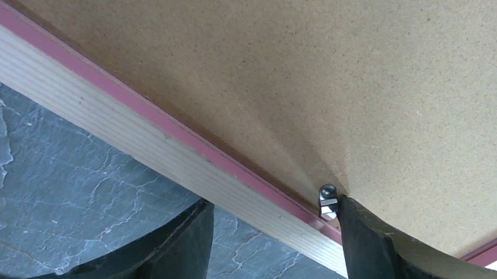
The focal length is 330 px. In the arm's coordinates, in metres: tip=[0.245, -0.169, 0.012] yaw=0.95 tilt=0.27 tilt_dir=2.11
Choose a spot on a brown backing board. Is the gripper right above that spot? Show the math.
Brown backing board: at (404, 91)
Going straight down, the gripper lands at: (276, 204)
Offset right in the image ~ 0.046 m
Offset up in the image ~ 0.055 m
Image right, in the arm's axes = (cos(yaw), sin(yaw)) = (cos(0.95), sin(0.95)) = (0.582, 0.813)
Image up, in the arm's axes = (-sin(yaw), cos(yaw)) = (-0.813, 0.582)
Move = offset right * image right + offset up * image up = 0.046 * (0.582, 0.813) + 0.055 * (-0.813, 0.582) = (-0.018, 0.069) m
Goal = tip + move = (0.245, -0.169) + (-0.018, 0.069) = (0.227, -0.100) m
Distance to move = sqrt((-0.018)**2 + 0.069**2) = 0.071 m
Lined up (within 0.02 m)? 0.071 >= 0.02, so no
